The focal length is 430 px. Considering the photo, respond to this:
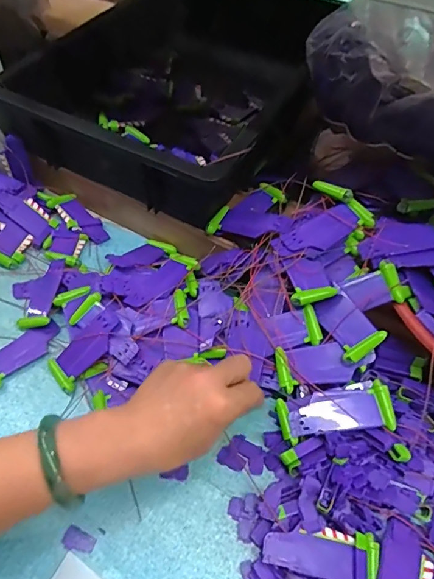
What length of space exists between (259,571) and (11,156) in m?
0.55

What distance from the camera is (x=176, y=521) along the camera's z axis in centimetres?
36.6

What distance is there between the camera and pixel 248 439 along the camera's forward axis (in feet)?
1.34

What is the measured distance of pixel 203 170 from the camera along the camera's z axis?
41.7 centimetres

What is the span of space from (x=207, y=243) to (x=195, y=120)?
214mm

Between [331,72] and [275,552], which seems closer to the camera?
[275,552]

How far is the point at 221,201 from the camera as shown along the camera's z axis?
0.48 meters

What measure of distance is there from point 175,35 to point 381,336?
0.62 m

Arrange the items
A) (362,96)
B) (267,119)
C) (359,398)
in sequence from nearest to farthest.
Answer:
(359,398), (267,119), (362,96)

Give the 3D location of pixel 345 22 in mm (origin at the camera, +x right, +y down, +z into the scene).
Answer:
(147, -306, 513)

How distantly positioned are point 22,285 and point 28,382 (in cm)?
12.6

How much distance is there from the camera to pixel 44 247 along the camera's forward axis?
1.750ft

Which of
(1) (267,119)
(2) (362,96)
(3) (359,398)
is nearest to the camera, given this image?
(3) (359,398)

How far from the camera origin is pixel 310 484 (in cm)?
36.7

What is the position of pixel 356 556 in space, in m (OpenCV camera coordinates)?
(0.110, 0.212, 0.341)

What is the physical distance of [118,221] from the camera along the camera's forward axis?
57.9 centimetres

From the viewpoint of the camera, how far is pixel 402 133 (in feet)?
1.59

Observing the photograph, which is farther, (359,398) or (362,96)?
(362,96)

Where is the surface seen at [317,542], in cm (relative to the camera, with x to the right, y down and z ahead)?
(8.1, 20.4, 34.6)

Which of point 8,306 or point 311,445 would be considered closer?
point 311,445

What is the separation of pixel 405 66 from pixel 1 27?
581 mm

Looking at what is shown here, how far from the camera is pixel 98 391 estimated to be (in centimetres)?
42.1

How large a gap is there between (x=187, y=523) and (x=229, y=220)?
30.5 cm
